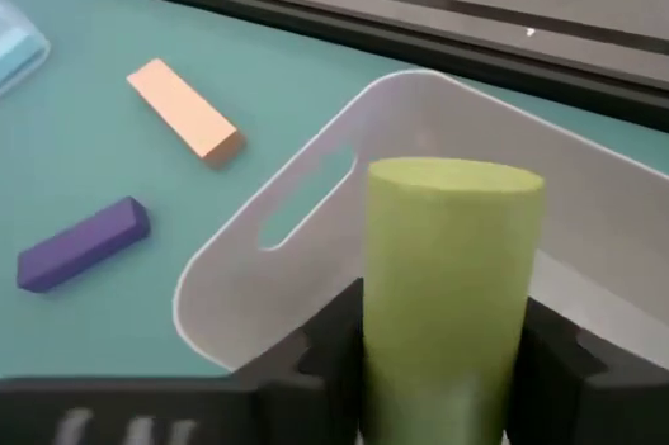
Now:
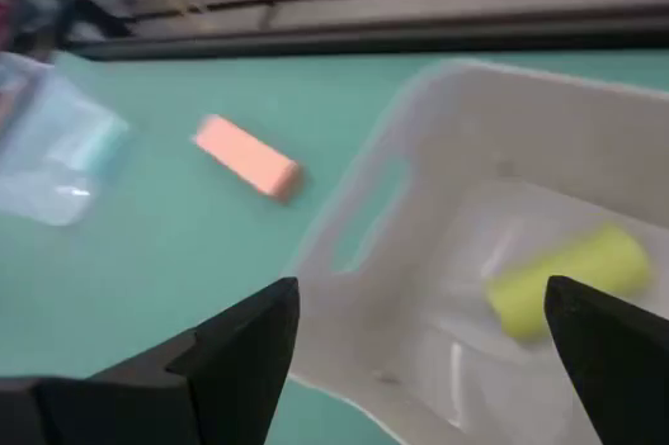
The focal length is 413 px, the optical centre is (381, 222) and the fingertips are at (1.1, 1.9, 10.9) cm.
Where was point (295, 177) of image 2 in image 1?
[234, 146]
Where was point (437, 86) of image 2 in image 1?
[401, 88]
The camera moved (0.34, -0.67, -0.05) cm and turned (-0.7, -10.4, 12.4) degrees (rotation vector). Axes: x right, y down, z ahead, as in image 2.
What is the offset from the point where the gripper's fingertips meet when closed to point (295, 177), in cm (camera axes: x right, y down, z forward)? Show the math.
Match in image 1: (234, 146)
Lens distortion: small
With the camera's turn undone = (234, 146) rotated by (0.7, 10.4, -12.4) degrees = (301, 169)
Parallax in y = 169 - 177 = -8 px, too small to triangulate
Depth by eye ~ 28.6 cm
Right of the camera = (x - centre x) * depth / focal length = (295 - 381) * 28.6 / 413 = -6.0 cm
Down from the camera = (y - centre y) * depth / focal length = (177 - 222) * 28.6 / 413 = -3.1 cm
From the fingertips = (right, down, depth) - fingertips = (-6.0, -3.1, 28.6) - (1.1, 1.9, 10.9) = (-7.1, -5.0, 17.7) cm
If I closed now, would that point be between the fingertips? no
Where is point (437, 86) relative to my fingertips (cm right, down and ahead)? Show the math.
Match in image 1: (401, 88)
Lens distortion: small
With the camera's turn undone = (401, 88) rotated by (0.7, 10.4, -12.4) degrees = (446, 70)
Parallax in y = 70 - 86 = -16 px
Pixels from centre = 70 - 222 = -152 px
Depth = (focal length * move down - pixels from centre * move ahead) / parallax = (413 * (-0.67) - (-152) * (-0.05)) / (-16) = (-276.71 - 7.6) / (-16) = -284.31 / (-16) = 17.8 cm
Right of the camera = (x - centre x) * depth / focal length = (437 - 381) * 17.8 / 413 = 2.4 cm
Down from the camera = (y - centre y) * depth / focal length = (86 - 222) * 17.8 / 413 = -5.9 cm
From the fingertips = (right, down, depth) - fingertips = (2.4, -5.9, 17.8) - (1.1, 1.9, 10.9) = (1.3, -7.8, 6.9) cm
If I closed now, would that point be between the fingertips? no
